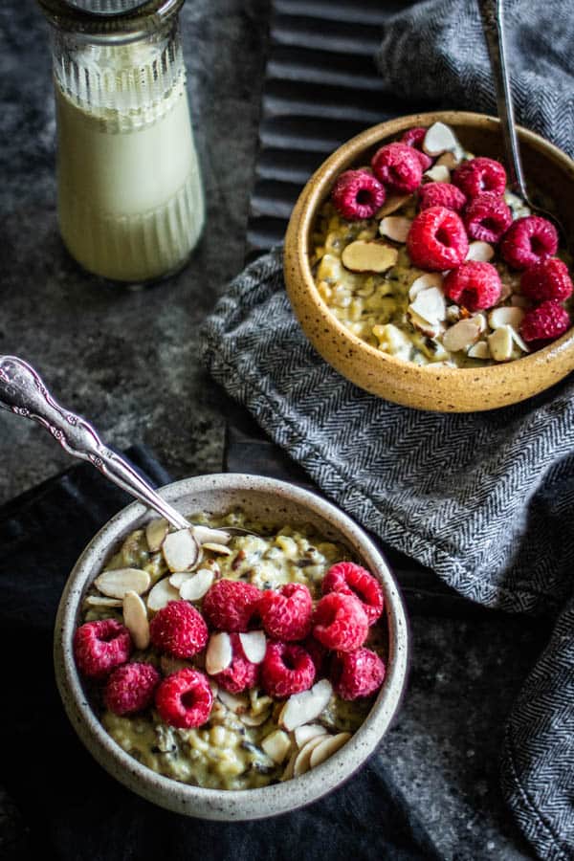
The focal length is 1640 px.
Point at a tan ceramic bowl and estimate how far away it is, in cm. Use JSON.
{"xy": [263, 508], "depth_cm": 62.4}
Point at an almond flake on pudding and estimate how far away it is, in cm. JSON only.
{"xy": [369, 255], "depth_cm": 66.3}
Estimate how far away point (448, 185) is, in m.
0.671
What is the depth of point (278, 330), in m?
0.699
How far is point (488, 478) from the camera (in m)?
0.653
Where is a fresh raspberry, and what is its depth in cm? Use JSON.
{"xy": [437, 239], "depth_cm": 65.4}
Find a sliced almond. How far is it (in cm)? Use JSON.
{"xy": [136, 619], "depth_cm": 58.9}
